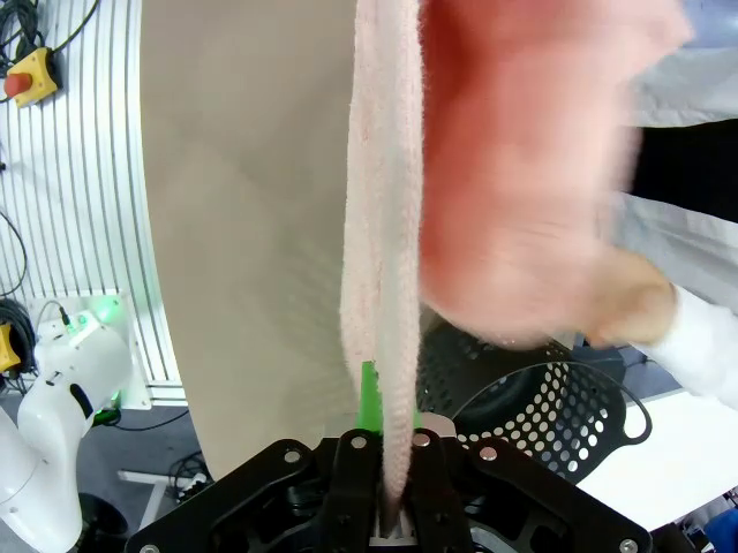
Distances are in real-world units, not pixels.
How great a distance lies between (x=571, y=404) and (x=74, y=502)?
693 millimetres

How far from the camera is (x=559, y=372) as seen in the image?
54.8 cm

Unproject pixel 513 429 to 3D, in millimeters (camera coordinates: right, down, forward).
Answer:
(214, 219, 579)

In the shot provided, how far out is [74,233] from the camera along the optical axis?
58.9 centimetres

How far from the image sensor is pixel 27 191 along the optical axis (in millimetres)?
551

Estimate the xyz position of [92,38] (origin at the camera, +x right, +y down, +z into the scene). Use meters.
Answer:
(-0.453, -0.399, 0.483)

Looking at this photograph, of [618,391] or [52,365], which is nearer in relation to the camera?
[618,391]

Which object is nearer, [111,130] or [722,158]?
[722,158]

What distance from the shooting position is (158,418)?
1660 mm

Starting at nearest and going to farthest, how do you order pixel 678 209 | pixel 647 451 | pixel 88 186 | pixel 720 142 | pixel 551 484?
1. pixel 551 484
2. pixel 720 142
3. pixel 678 209
4. pixel 88 186
5. pixel 647 451

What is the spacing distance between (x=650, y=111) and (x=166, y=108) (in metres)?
0.578

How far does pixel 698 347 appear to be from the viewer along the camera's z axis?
304 millimetres

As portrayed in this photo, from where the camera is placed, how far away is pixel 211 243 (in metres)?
0.490

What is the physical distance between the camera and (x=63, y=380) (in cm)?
49.5

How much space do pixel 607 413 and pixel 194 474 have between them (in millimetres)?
1874

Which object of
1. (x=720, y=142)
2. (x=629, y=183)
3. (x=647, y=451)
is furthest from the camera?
(x=647, y=451)

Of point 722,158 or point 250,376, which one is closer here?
point 722,158

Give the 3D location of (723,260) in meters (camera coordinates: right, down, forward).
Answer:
(0.376, -0.024, 0.331)

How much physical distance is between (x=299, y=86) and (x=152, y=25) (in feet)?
0.681

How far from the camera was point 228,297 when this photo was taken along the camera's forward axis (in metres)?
0.516

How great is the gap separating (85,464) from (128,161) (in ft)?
6.746

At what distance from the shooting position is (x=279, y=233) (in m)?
0.495

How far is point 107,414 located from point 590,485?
3.356 ft
